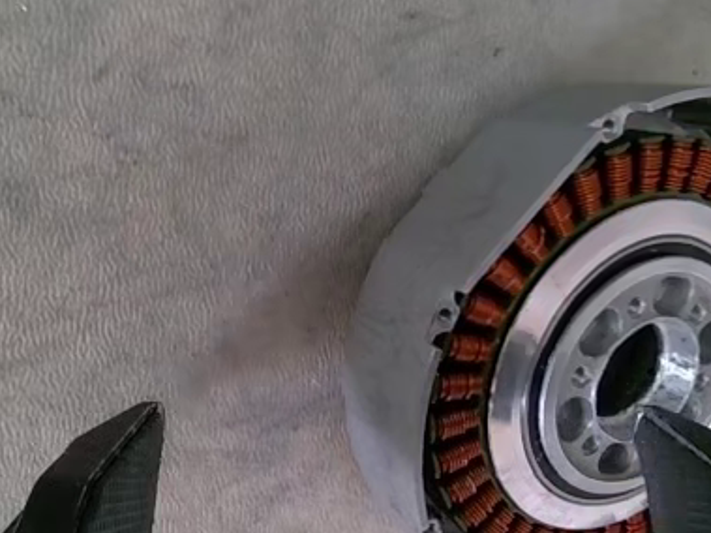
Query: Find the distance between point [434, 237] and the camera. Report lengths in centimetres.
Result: 11.0 cm
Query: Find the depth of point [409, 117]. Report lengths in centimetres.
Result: 12.0 cm
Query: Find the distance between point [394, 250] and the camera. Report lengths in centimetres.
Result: 11.6 cm
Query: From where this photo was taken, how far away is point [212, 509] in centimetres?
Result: 12.0 cm
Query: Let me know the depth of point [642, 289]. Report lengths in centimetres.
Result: 11.9 cm
